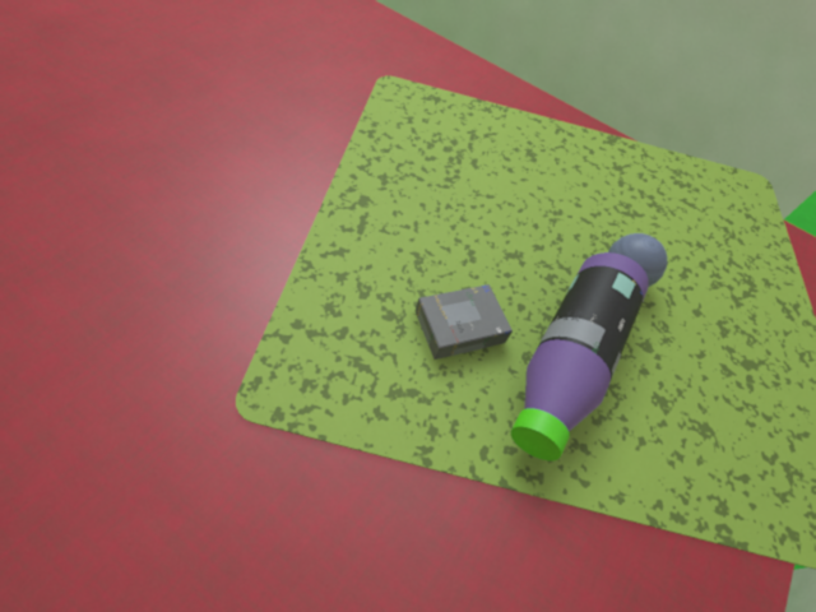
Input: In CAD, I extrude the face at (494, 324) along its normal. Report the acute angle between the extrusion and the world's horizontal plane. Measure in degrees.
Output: 90°
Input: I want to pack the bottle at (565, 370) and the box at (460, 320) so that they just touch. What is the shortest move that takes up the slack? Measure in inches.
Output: 0.7 in
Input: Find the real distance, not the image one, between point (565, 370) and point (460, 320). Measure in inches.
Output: 3.0 in
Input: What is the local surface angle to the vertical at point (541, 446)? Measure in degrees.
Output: 0°
